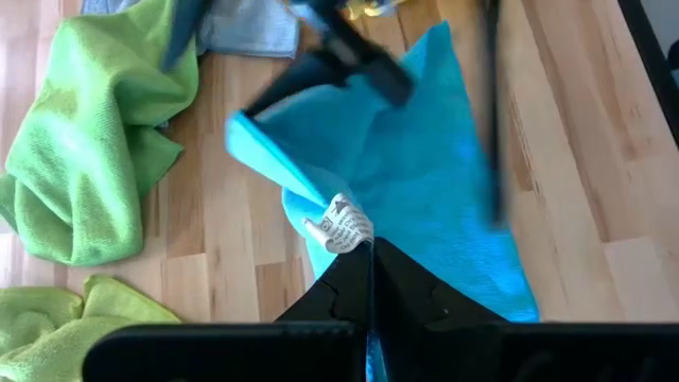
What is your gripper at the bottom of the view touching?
A blue cloth with a white tag.
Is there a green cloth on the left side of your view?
Yes, there is.
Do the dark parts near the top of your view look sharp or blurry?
They look blurry.
0.06 m — is the white label at pixel (342, 227) closer than that to the camera?
No
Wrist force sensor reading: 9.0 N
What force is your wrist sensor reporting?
My wrist force sensor is reporting 9.0 N.
